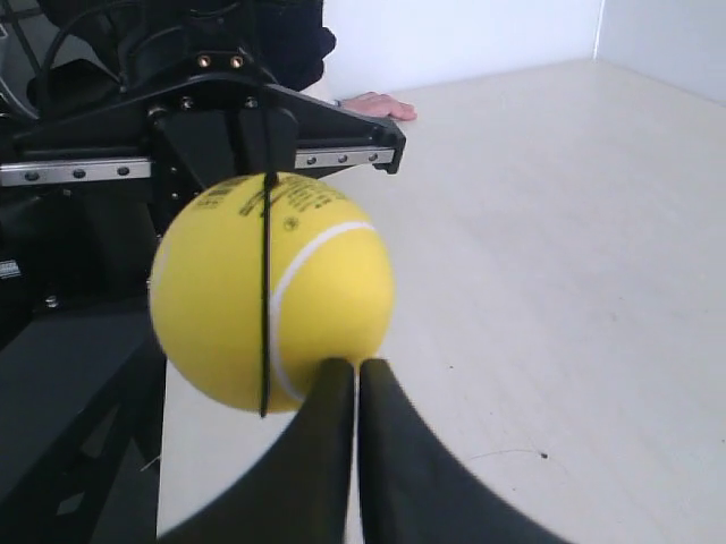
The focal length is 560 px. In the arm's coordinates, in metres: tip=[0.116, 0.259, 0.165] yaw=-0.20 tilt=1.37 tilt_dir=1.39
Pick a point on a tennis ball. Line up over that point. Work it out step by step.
Tennis ball: at (272, 306)
Where the gripper would land: (358, 395)
Error right in the image ~ -0.016 m
Error up in the image ~ 0.004 m
Image right, in the arm's axes = (cos(yaw), sin(yaw)) = (cos(-0.20), sin(-0.20)) = (0.980, -0.199)
Image up, in the arm's axes = (-sin(yaw), cos(yaw)) = (0.199, 0.980)
Move = error right * image right + error up * image up = -0.016 * (0.980, -0.199) + 0.004 * (0.199, 0.980) = (-0.015, 0.007) m
Target = tip + move = (0.116, 0.259) + (-0.015, 0.007) = (0.101, 0.266) m
Distance to move = sqrt((-0.015)**2 + 0.007**2) = 0.017 m
Lined up before moving (within 0.02 m)? 0.017 < 0.02, so yes
